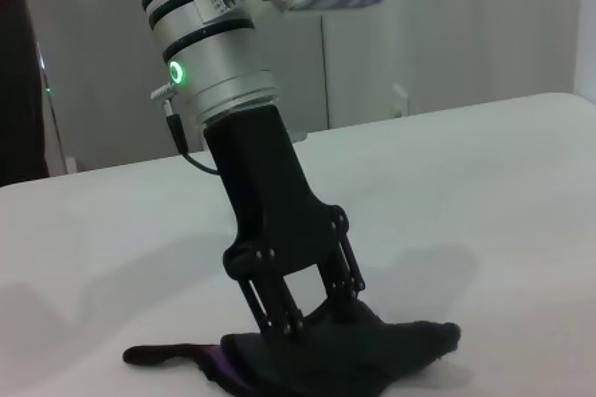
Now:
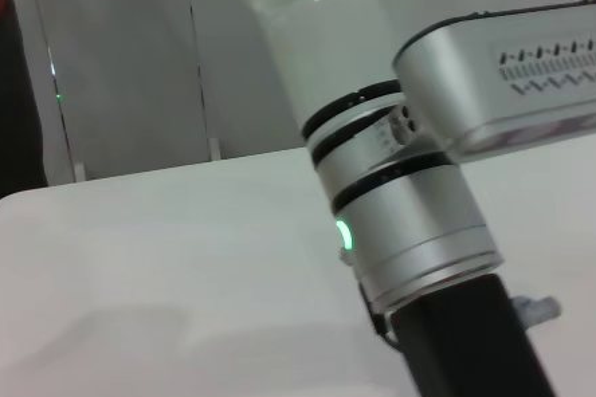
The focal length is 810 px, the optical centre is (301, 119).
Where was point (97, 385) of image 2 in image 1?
[89, 378]
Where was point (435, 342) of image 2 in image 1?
moved
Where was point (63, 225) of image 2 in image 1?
[53, 219]
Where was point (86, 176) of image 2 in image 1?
[77, 168]
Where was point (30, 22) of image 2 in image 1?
hidden
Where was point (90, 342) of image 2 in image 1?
[81, 335]
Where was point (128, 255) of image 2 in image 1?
[118, 248]
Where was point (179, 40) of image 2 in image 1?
hidden
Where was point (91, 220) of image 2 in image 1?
[81, 213]
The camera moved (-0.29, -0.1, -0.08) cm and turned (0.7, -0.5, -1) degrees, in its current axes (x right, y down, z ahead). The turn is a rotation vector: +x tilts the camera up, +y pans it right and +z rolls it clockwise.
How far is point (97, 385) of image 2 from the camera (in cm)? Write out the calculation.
In image 1: (89, 378)
Lens distortion: small
With the camera's turn undone = (89, 378) rotated by (-0.7, 0.5, 1) degrees = (91, 385)
Disparity in x = 91 - 97 = -6 px, too small to triangulate
Depth by eye: about 47.6 cm
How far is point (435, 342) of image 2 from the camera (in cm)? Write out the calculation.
In image 1: it moved, so can't triangulate
Depth by eye: about 30.9 cm
